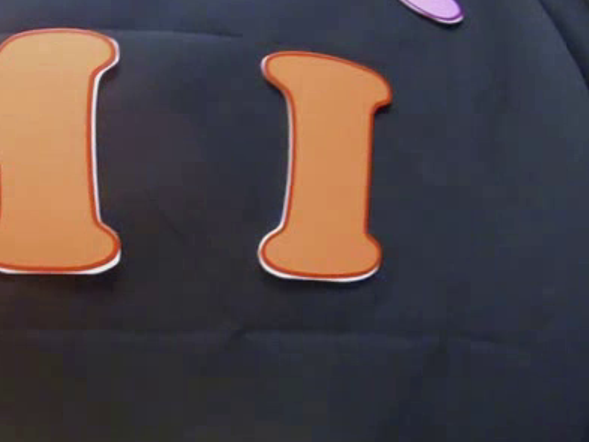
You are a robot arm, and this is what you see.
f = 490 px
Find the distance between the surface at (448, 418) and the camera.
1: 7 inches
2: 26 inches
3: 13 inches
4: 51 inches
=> 2
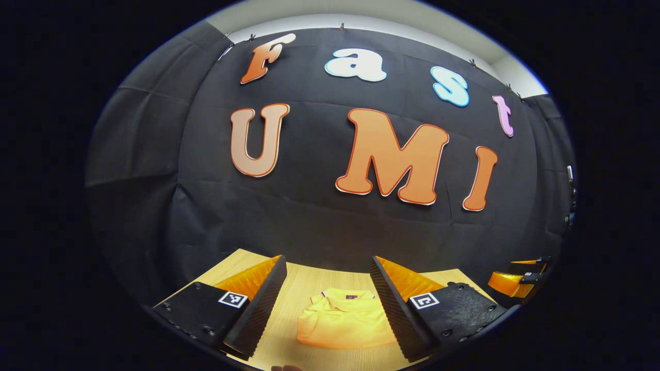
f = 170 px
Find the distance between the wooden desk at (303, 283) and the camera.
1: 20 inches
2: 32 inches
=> 1
